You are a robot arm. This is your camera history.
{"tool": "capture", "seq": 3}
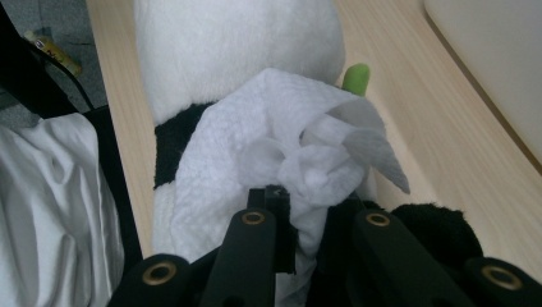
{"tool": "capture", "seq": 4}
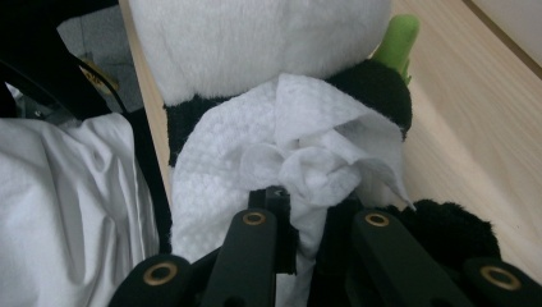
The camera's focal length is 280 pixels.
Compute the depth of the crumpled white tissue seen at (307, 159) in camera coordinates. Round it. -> Approximately 8 centimeters
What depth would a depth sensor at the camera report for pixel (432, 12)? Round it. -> Approximately 27 centimeters
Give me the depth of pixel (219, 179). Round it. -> Approximately 10 centimeters
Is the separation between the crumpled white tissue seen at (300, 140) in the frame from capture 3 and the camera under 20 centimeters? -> Yes
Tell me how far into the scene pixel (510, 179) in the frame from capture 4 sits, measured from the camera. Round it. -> Approximately 20 centimeters
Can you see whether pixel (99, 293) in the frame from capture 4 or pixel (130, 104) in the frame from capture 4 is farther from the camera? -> Pixel (130, 104) in the frame from capture 4
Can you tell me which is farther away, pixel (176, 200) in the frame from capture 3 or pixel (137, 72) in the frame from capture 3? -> Pixel (137, 72) in the frame from capture 3
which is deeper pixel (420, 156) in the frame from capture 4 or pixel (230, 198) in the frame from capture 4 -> Pixel (420, 156) in the frame from capture 4
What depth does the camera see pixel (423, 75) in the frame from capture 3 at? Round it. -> Approximately 26 centimeters
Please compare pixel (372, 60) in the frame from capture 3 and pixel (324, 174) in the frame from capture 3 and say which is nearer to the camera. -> Pixel (324, 174) in the frame from capture 3
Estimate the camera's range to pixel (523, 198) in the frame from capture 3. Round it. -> Approximately 22 centimeters
